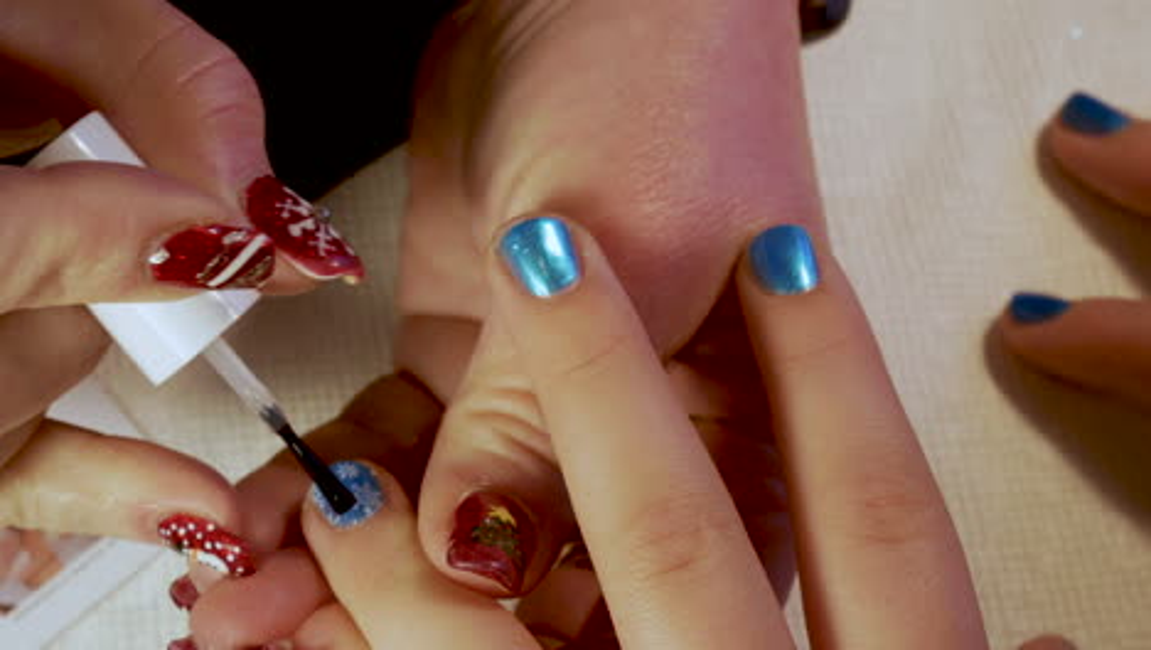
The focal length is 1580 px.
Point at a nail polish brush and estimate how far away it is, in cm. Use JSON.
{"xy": [188, 321], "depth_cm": 21.0}
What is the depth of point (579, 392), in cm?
20.3
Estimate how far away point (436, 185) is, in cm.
29.1
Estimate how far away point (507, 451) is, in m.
0.224
